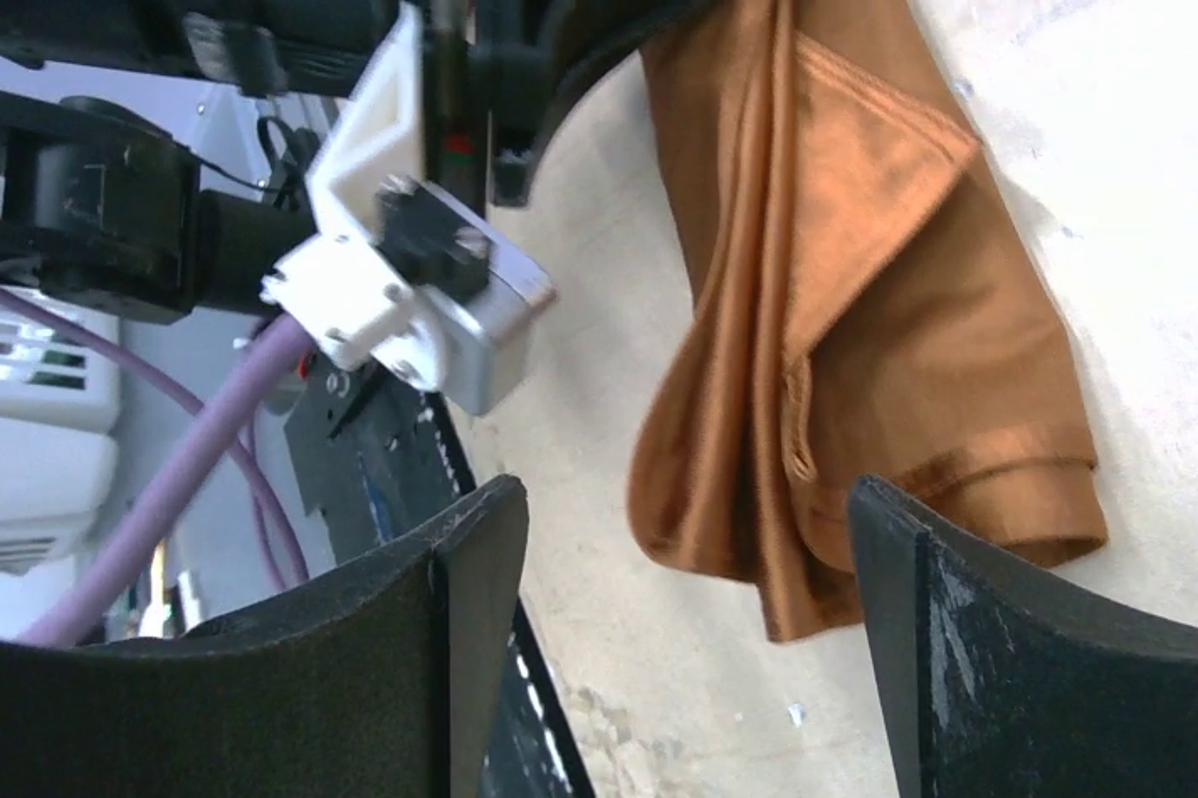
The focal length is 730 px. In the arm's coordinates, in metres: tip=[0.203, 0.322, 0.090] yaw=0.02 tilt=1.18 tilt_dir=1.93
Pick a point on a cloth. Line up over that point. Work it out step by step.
Cloth: at (876, 353)
Going straight down, the gripper lands at: (772, 495)
Offset right in the image ≈ 0.015 m
Offset up in the image ≈ 0.038 m
Image right, in the arm's axes = (cos(yaw), sin(yaw)) = (cos(0.02), sin(0.02)) = (1.000, 0.020)
Image up, in the arm's axes = (-sin(yaw), cos(yaw)) = (-0.020, 1.000)
Move = offset right × image right + offset up × image up = 0.015 × (1.000, 0.020) + 0.038 × (-0.020, 1.000) = (0.014, 0.038) m
Goal = tip + move = (0.203, 0.322) + (0.014, 0.038) = (0.217, 0.360) m
Length of the move = √(0.014² + 0.038²) = 0.040 m
Lined up to begin with (within 0.02 m)? 0.040 ≥ 0.02, so no
